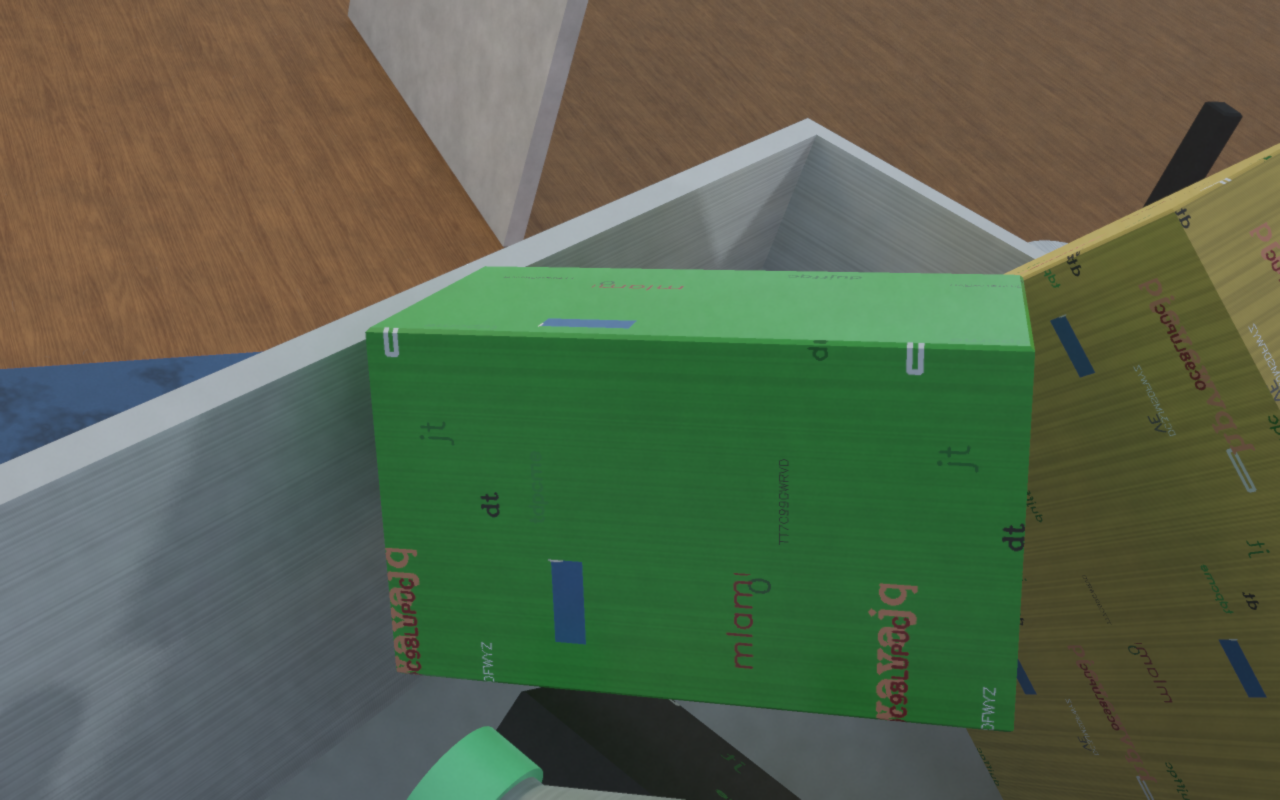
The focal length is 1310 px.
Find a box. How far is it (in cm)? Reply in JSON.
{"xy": [712, 486], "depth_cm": 24.9}
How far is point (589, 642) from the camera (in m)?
0.266
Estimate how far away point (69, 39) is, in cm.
203.4
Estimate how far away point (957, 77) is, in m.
3.075
